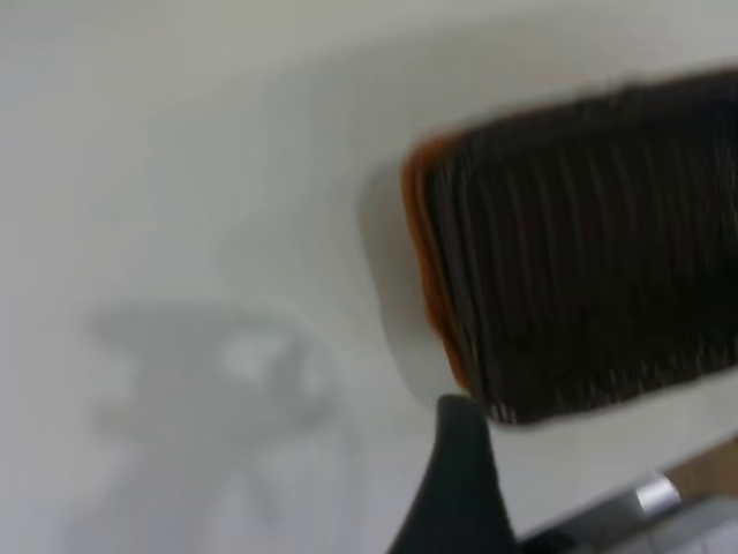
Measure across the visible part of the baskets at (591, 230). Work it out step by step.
Real span ~ 21.1 cm
Edge pixels: (561, 102), (631, 399)
Span in the image = sqrt((631 - 561)**2 + (399 - 102)**2) = 305 px
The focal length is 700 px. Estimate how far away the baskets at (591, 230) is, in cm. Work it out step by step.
Depth = focal length * real span / span in the image = 700 * 21.1 / 305 = 48.4 cm
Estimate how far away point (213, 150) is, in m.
0.55
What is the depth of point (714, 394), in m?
0.62
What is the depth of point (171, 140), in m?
0.54
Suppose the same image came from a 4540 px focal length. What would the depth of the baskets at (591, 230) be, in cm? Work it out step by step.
Depth = focal length * real span / span in the image = 4540 * 21.1 / 305 = 314.1 cm
